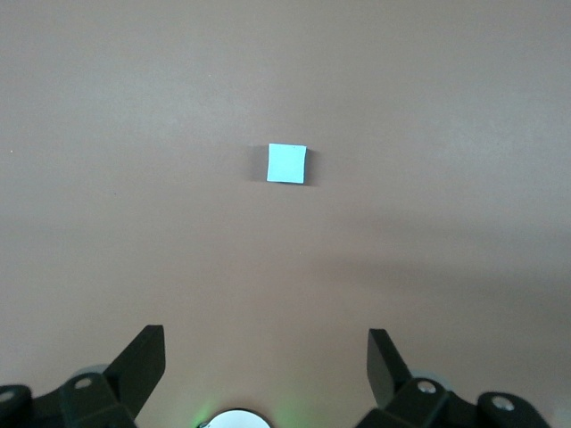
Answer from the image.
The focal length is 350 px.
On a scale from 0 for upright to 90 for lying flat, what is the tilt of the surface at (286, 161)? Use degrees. 89 deg
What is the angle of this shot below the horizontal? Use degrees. 81 deg
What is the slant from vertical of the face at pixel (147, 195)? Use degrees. 90 deg
